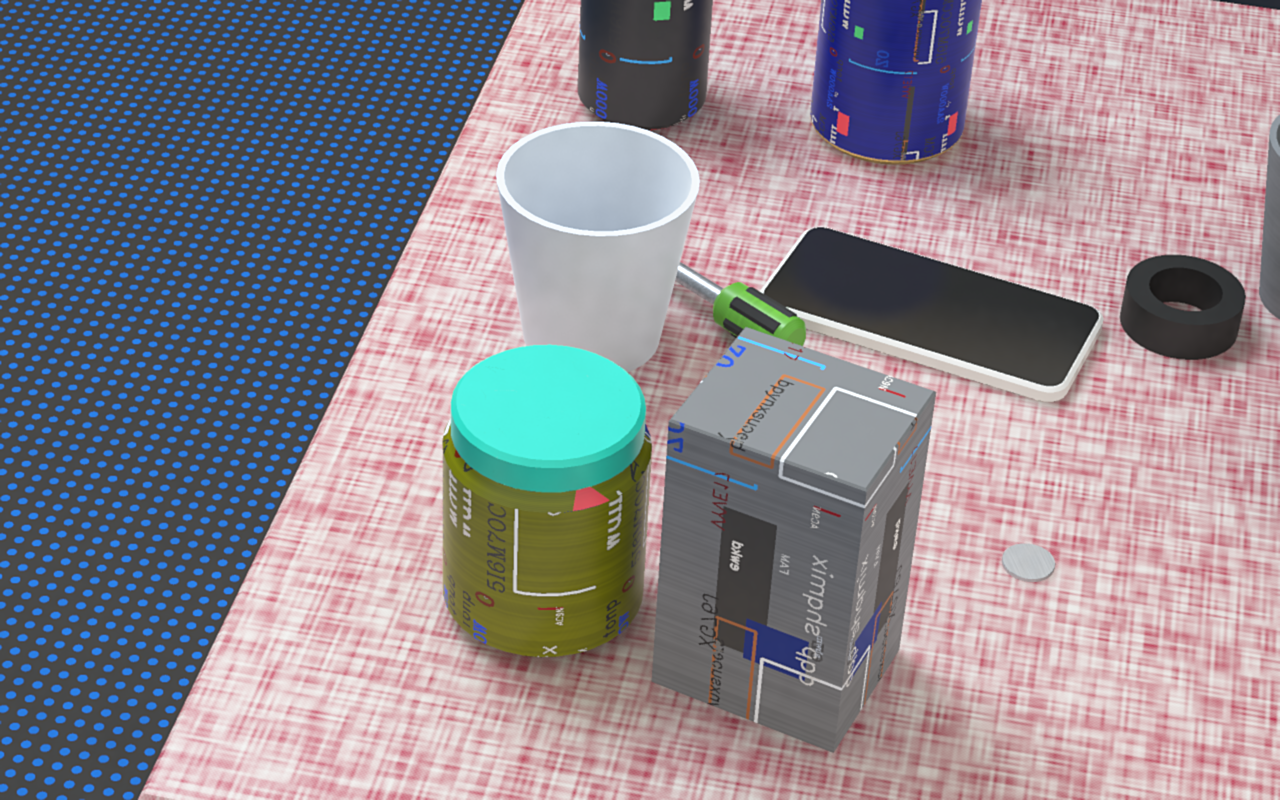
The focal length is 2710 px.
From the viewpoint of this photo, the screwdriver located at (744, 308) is 1.152 m away.
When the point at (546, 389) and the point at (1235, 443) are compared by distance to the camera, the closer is the point at (546, 389).
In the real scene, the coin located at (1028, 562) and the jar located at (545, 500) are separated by 0.214 m, point to point.
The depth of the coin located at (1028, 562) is 1.061 m.
